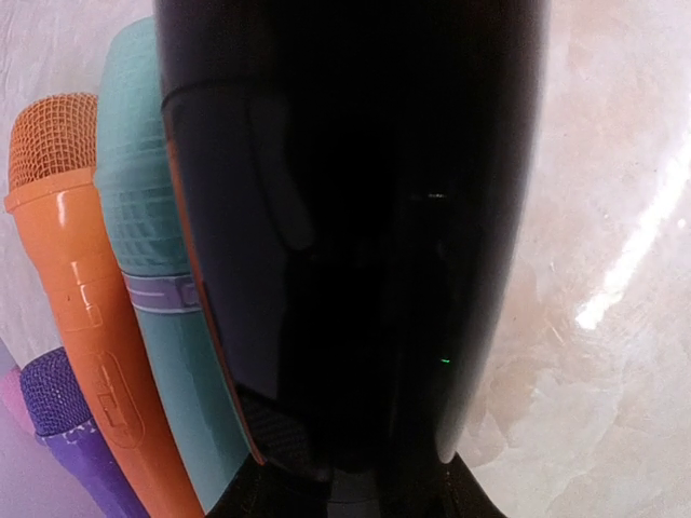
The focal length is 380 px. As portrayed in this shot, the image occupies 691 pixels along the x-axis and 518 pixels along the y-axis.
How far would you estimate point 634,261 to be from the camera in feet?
0.26

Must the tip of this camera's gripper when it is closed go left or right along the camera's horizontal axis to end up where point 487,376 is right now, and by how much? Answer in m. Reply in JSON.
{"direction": "right", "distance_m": 0.038}

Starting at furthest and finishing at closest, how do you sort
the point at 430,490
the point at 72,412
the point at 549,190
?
the point at 72,412 → the point at 549,190 → the point at 430,490

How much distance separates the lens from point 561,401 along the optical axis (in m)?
0.09

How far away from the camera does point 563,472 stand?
3.75 inches

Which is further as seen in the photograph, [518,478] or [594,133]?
[518,478]

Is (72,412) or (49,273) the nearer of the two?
(49,273)

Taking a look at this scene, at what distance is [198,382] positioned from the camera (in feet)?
0.28

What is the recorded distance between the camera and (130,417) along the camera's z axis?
0.11 metres

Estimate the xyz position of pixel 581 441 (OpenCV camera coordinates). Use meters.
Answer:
(0.072, 0.056, 0.092)

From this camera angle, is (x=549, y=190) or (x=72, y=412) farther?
(x=72, y=412)

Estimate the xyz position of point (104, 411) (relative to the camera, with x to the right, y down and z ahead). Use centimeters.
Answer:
(-8.5, 5.3, 10.8)

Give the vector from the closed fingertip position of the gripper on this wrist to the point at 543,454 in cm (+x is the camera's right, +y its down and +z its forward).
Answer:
(6.0, 1.0, 0.2)

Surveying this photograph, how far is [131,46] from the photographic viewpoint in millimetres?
71

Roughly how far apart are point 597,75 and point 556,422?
97mm

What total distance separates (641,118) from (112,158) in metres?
0.13

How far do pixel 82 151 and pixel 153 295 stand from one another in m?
0.05

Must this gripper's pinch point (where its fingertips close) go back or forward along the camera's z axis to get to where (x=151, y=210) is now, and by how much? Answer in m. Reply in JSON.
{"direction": "back", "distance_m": 0.018}

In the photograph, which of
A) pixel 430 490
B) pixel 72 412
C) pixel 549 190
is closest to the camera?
pixel 430 490

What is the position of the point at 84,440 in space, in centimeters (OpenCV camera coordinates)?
(-10.9, 7.5, 12.0)

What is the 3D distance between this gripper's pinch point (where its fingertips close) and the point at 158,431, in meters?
0.07

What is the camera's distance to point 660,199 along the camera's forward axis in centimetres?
7.4

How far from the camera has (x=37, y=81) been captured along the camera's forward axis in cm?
14.5

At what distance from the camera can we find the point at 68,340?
10.2 cm

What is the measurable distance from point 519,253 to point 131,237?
0.09 metres

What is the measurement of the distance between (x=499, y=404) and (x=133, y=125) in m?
0.12

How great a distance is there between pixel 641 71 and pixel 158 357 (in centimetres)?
14.6
